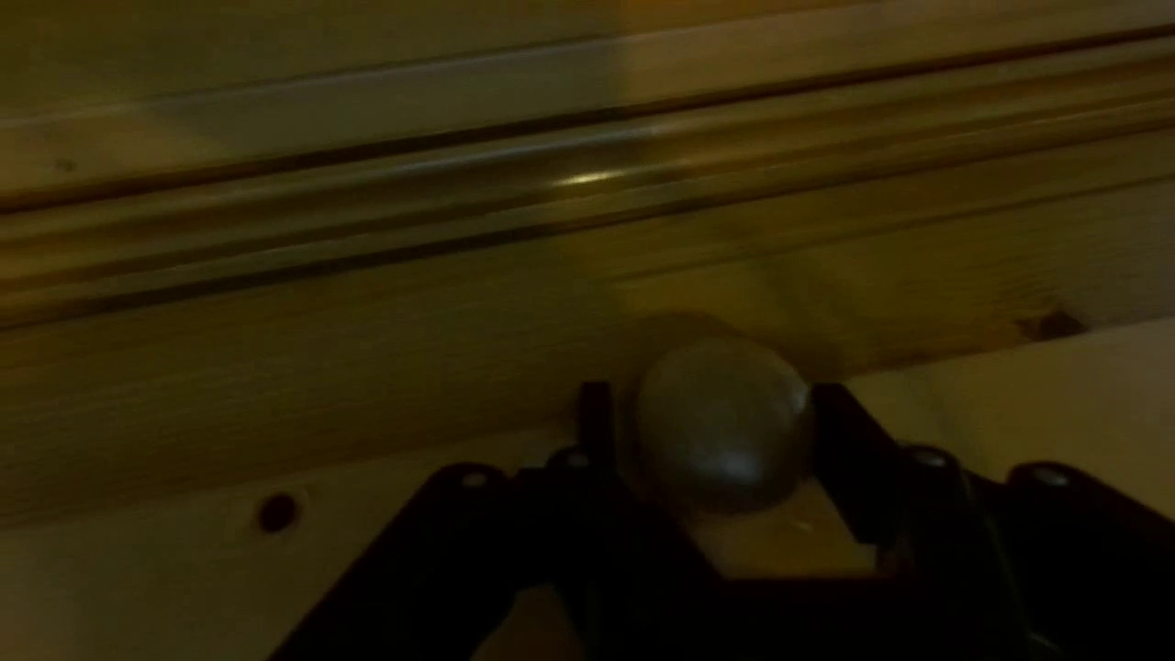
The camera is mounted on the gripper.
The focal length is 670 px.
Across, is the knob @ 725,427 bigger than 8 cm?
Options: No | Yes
No

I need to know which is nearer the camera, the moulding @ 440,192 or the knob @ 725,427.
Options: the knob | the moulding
the knob

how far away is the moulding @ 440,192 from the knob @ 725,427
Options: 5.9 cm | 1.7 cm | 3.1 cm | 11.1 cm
11.1 cm

